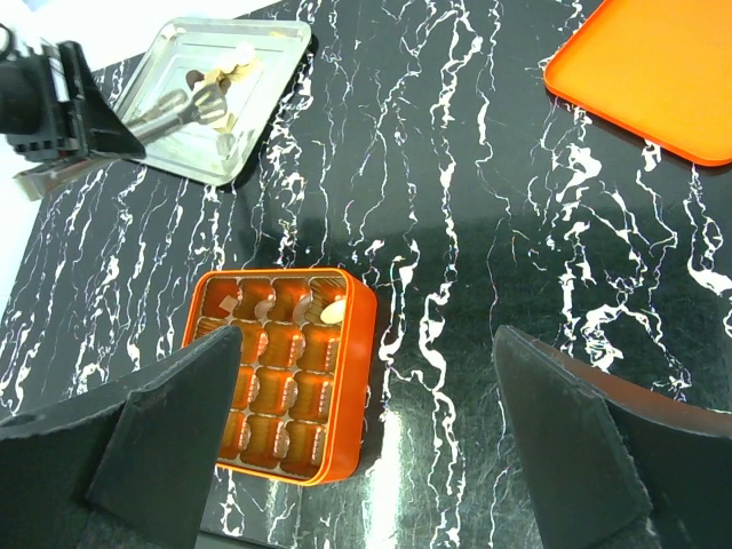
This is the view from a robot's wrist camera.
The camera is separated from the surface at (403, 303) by 42.9 cm.
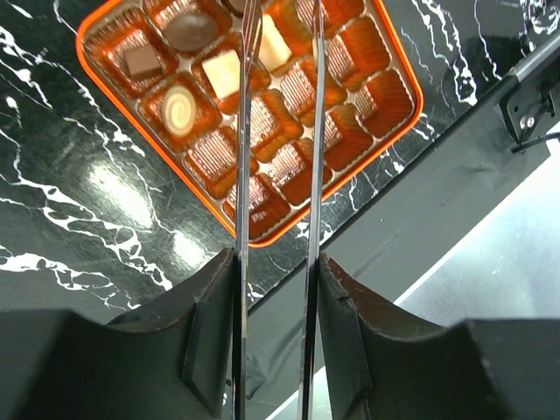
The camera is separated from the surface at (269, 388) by 37.9 cm.
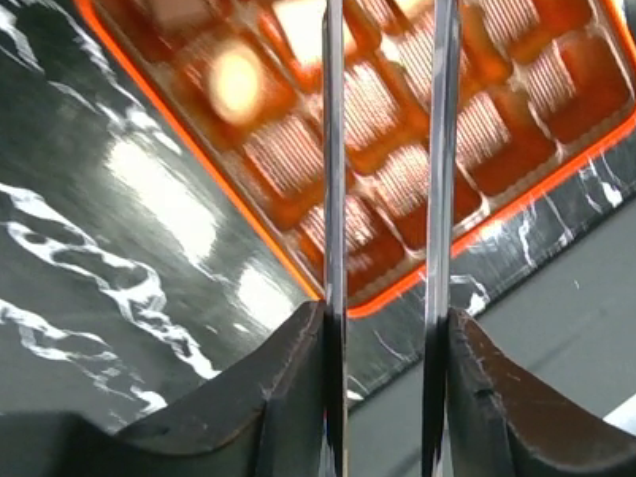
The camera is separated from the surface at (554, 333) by 36.4 cm.
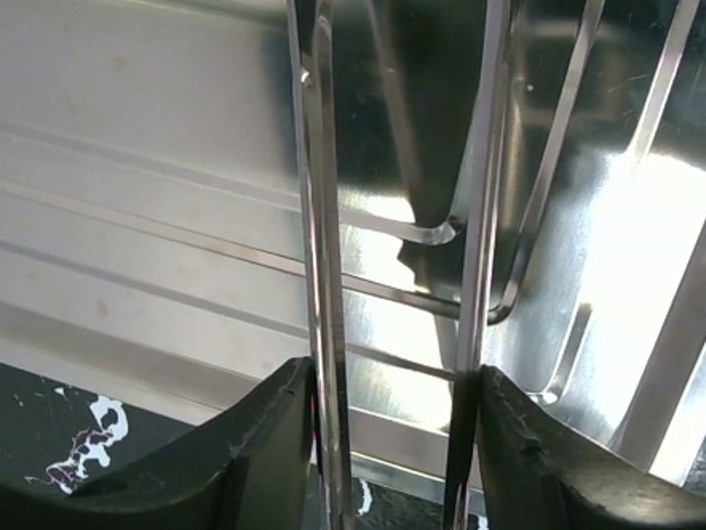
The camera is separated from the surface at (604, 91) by 16.4 cm.
